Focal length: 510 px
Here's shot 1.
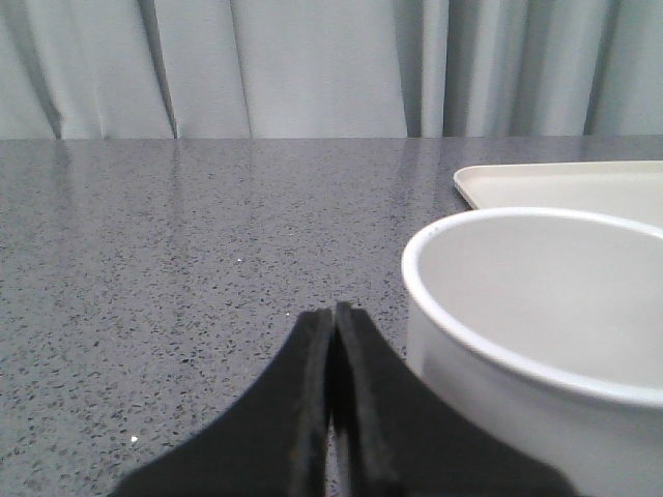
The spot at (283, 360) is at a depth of 9 centimetres.
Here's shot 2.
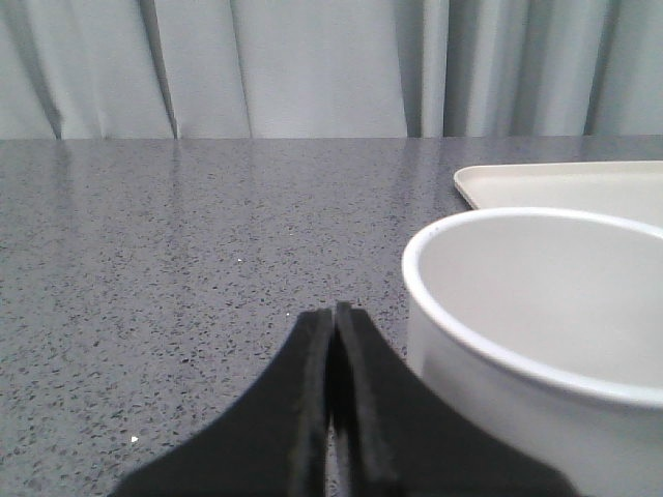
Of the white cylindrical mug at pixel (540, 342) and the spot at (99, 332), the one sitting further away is the spot at (99, 332).
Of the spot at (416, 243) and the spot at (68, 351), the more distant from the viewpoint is the spot at (68, 351).
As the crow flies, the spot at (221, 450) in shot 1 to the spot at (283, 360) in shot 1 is 3 centimetres.
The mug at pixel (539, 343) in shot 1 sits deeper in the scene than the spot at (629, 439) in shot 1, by 7 centimetres.
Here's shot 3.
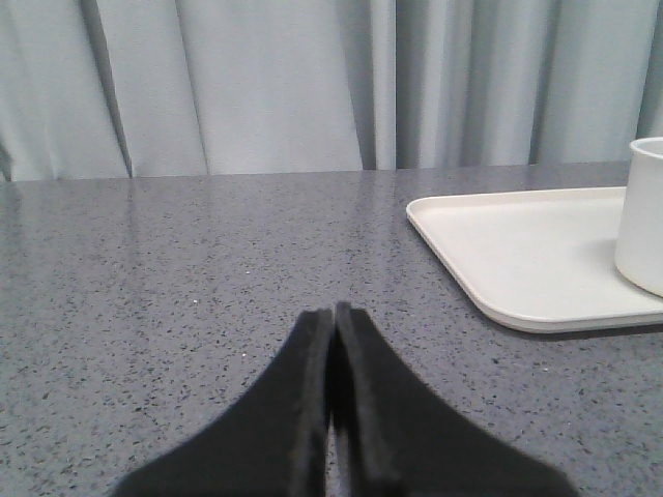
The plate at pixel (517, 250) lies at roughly 39 centimetres from the camera.
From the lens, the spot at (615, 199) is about 49 centimetres away.
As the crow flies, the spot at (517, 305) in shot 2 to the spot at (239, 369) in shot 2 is 13 centimetres.
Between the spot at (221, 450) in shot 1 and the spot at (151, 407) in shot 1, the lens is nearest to the spot at (221, 450) in shot 1.
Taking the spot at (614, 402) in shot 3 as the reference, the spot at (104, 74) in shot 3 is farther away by 33 centimetres.
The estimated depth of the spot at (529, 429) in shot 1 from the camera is 10 centimetres.
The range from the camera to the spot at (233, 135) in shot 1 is 60 centimetres.
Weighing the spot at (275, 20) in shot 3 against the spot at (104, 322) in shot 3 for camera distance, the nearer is the spot at (104, 322) in shot 3.
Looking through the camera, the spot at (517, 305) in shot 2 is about 16 centimetres away.
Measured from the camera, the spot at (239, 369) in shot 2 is 23 centimetres away.
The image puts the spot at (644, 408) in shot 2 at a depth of 9 centimetres.
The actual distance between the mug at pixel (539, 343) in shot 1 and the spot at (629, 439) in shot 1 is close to 7 centimetres.
